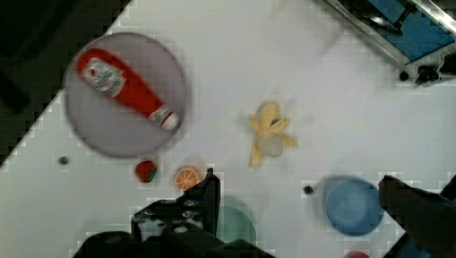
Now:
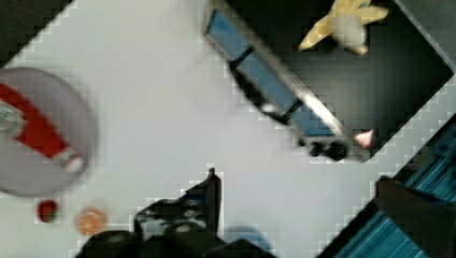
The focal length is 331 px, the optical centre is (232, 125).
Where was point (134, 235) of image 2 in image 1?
on the gripper
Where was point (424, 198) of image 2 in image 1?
on the gripper
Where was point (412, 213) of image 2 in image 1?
on the gripper
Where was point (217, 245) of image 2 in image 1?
on the gripper
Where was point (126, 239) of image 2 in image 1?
on the gripper
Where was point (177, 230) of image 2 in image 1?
on the gripper
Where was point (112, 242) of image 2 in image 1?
on the gripper
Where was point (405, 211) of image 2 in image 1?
on the gripper
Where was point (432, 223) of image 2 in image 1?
on the gripper
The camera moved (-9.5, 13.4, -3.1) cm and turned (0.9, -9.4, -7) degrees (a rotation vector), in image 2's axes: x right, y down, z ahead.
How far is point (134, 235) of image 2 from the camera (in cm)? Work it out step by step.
Match in image 1: it moves with the camera, so can't triangulate
Depth by eye: about 10.0 cm
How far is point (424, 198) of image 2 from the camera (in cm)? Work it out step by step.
Match in image 1: it moves with the camera, so can't triangulate
Depth by eye: about 13.3 cm
